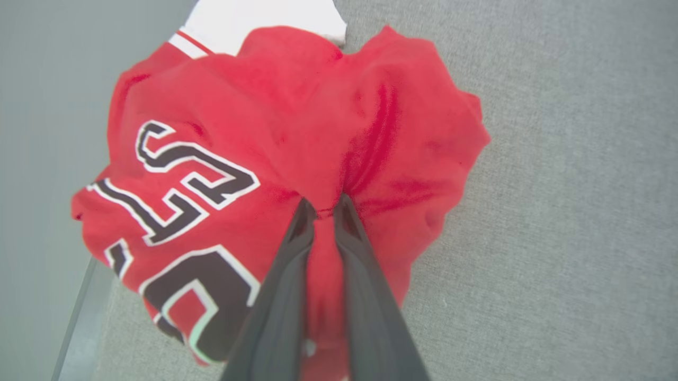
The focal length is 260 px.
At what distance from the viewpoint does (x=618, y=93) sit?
0.171m

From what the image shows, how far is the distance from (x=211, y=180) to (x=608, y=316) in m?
0.251

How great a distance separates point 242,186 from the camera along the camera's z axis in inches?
4.86

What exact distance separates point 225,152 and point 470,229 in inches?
6.03

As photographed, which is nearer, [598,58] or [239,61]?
[239,61]

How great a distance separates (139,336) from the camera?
0.177 m

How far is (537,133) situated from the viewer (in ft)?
0.557

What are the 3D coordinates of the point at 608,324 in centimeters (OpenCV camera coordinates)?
(17.1, 9.1, 15.3)

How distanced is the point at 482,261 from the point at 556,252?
4.8 cm

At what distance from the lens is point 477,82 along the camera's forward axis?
177mm

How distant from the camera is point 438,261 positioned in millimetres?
165

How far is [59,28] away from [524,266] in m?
0.551

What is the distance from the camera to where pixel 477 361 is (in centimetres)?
15.8

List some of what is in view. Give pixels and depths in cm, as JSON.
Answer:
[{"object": "grey fabric-covered desk", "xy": [555, 212], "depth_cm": 16.2}, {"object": "crumpled red jersey shirt", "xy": [254, 106], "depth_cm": 12.8}]

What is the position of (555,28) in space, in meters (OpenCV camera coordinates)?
(0.158, -0.113, 0.181)

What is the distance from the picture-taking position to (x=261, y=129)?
0.409ft

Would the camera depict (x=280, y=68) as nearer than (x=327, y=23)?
Yes

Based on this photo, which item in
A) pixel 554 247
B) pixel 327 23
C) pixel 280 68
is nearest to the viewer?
pixel 280 68
